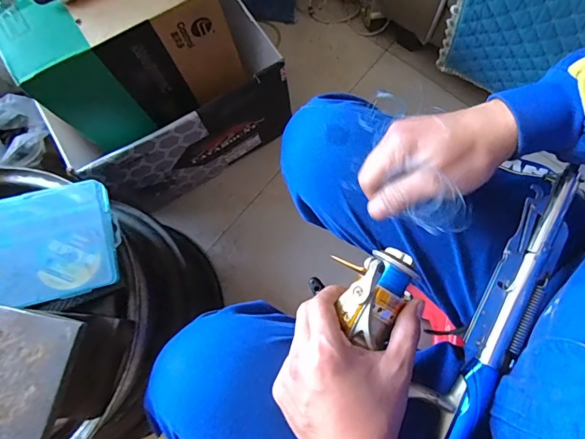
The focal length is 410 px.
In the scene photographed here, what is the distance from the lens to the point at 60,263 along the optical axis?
1.516ft

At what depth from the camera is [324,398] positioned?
0.28m

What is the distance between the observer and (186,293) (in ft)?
2.33

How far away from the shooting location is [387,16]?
869mm

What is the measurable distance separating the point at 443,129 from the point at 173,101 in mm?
505

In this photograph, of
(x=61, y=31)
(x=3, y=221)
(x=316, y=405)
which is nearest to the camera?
(x=316, y=405)

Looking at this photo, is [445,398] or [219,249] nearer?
[445,398]

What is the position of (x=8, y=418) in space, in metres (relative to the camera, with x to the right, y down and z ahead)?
(-0.213, 0.149, 0.344)

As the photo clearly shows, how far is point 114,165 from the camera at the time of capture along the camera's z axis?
0.66m

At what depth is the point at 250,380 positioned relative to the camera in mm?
339

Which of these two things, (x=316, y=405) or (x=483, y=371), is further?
(x=483, y=371)

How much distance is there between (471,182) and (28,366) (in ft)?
1.22

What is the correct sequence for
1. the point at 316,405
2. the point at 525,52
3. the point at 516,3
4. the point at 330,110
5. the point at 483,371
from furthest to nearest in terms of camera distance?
the point at 525,52, the point at 516,3, the point at 330,110, the point at 483,371, the point at 316,405

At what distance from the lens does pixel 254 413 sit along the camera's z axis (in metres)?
0.33

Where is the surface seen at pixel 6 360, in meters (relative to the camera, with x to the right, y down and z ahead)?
(-0.224, 0.109, 0.355)

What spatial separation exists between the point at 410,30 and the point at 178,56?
53.5cm

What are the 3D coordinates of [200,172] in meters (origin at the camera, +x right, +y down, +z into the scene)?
(-0.183, -0.098, 0.841)

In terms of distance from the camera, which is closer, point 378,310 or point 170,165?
point 378,310

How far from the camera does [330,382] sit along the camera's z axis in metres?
0.28

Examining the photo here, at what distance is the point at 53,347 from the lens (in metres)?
0.35

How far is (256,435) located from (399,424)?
0.367 ft

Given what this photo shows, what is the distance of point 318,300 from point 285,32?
83.7 cm

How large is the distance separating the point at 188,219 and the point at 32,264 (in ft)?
1.38
